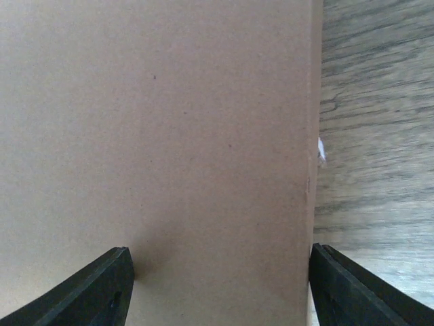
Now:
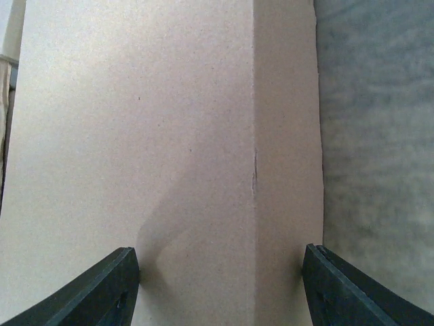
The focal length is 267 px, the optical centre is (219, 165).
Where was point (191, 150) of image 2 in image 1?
moved
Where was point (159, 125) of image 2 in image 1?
moved
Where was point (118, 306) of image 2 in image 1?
on the gripper
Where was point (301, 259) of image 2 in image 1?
on the gripper
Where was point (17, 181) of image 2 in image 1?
out of view
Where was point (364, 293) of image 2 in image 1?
on the gripper
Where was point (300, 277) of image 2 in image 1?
on the gripper
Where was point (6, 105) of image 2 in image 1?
out of view
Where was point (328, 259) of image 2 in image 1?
on the gripper
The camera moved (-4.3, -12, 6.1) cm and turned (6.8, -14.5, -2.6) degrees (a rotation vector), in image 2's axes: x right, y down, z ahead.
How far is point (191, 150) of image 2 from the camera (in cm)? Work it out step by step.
Same point in image 1: it moved, so can't triangulate
Estimated depth: about 8.6 cm
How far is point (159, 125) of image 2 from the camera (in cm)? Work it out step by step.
Same point in image 1: it moved, so can't triangulate
Estimated depth: about 9.5 cm
